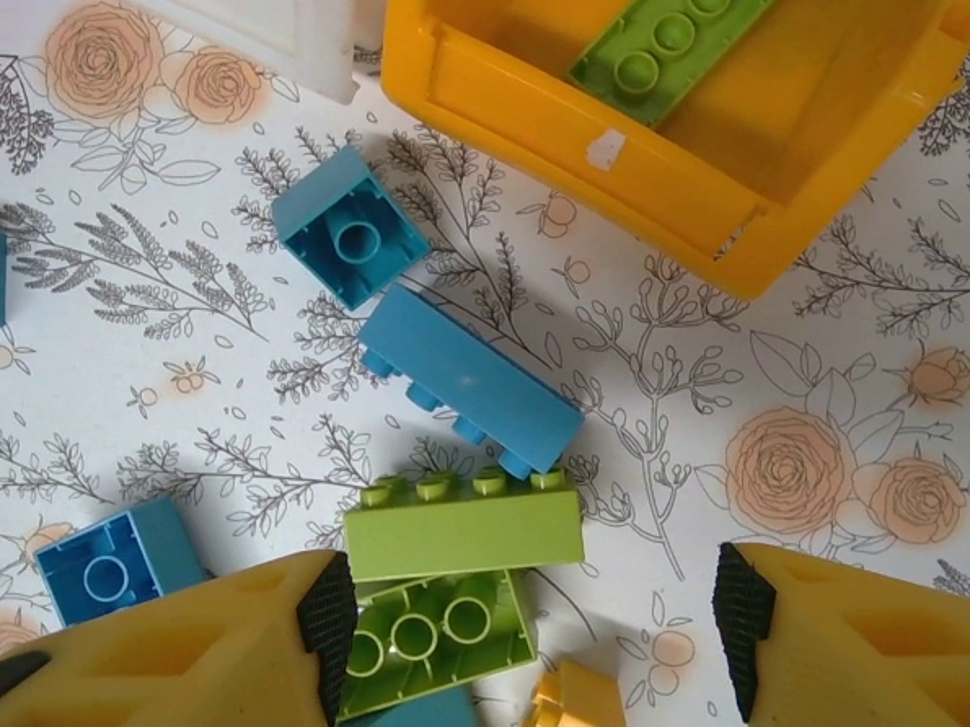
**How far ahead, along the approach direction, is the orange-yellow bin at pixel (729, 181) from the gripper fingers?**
The orange-yellow bin at pixel (729, 181) is 88 mm ahead.

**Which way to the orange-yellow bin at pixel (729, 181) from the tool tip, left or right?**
Right.

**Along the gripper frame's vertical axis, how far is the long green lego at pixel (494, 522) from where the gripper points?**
The gripper's vertical error to the long green lego at pixel (494, 522), expressed in its own frame, is 44 mm down.

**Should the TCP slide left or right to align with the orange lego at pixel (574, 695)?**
Easy: right.

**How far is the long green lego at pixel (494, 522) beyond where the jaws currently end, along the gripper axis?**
It's 62 mm.

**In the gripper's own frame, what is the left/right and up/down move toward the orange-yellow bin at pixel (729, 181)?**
To center the orange-yellow bin at pixel (729, 181) on the tool axis, the gripper moves 50 mm to the right and 40 mm up.

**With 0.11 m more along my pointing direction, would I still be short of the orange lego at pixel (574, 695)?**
no

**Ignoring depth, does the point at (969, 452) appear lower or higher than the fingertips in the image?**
In the image, the point at (969, 452) appears higher than the fingertips.

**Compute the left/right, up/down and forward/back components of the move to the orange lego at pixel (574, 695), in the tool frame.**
The hand-frame displacement from the fingertips to the orange lego at pixel (574, 695) is 13 mm to the right, 95 mm down and 49 mm forward.

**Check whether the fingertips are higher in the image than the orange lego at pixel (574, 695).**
Yes.

